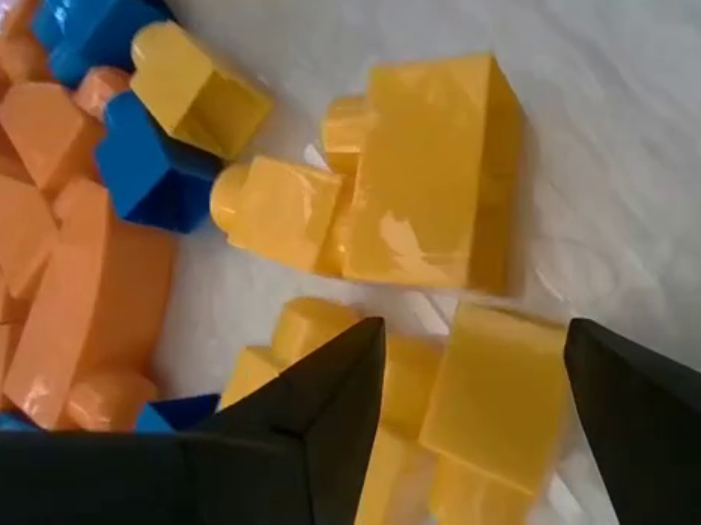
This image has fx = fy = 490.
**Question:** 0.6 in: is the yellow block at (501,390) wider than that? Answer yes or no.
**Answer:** yes

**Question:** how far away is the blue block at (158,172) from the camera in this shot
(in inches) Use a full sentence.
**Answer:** The blue block at (158,172) appears at a camera distance of 6.9 in.

